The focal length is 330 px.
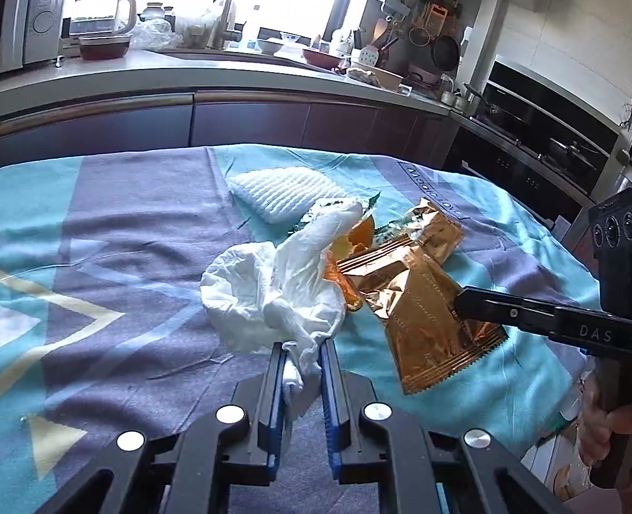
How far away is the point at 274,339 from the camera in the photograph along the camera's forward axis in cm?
12.0

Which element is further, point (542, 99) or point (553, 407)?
point (542, 99)

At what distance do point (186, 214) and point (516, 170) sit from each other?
5.242ft

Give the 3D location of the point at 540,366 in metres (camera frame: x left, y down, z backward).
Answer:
(-0.221, 0.104, -0.250)

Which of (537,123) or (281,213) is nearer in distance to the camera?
(281,213)

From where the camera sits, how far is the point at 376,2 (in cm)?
131.9

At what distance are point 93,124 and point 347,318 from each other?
0.508 metres

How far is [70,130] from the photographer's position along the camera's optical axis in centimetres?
39.0

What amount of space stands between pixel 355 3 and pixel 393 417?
192.4cm

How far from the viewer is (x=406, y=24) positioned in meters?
1.557

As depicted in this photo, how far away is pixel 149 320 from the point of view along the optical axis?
0.590 feet

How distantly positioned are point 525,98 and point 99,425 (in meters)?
2.180

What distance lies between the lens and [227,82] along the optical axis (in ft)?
1.877

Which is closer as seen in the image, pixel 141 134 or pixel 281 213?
pixel 281 213

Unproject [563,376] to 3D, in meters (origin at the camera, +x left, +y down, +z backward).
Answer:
(-0.257, 0.120, -0.248)

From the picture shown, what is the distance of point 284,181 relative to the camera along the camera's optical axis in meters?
0.336

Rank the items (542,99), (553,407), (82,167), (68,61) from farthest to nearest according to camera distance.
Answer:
(542,99) > (68,61) > (82,167) > (553,407)

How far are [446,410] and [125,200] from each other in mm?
319

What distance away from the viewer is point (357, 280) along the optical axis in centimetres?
21.5

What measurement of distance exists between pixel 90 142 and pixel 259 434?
1.861 feet

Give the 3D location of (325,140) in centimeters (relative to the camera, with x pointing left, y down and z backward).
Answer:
(-2.9, -33.8, -91.0)

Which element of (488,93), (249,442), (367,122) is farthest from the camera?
(488,93)

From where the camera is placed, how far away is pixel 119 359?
0.150 meters
